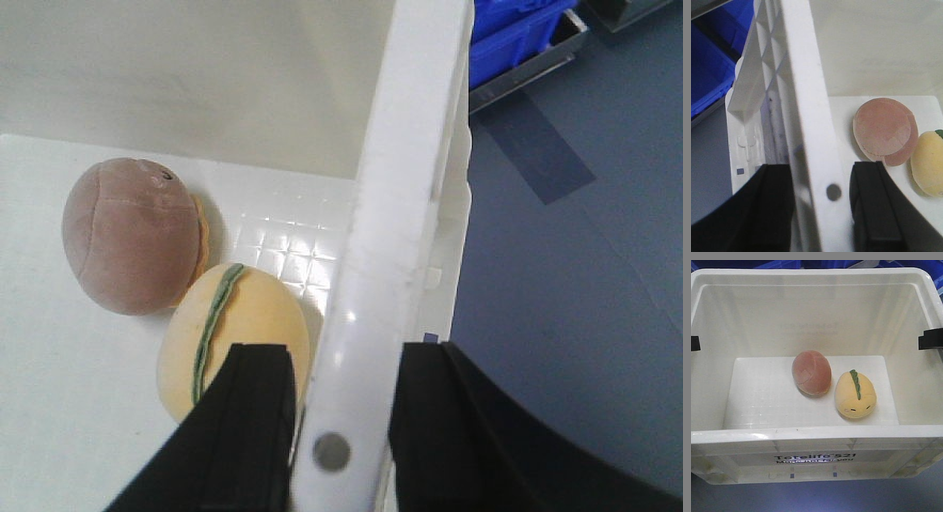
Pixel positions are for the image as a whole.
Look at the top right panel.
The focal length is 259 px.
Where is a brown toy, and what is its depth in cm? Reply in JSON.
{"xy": [883, 128], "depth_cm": 32.1}
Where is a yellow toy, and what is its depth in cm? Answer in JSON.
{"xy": [938, 165], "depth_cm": 33.5}
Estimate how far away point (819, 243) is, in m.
0.08
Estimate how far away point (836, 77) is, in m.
0.33
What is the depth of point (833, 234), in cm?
8.0
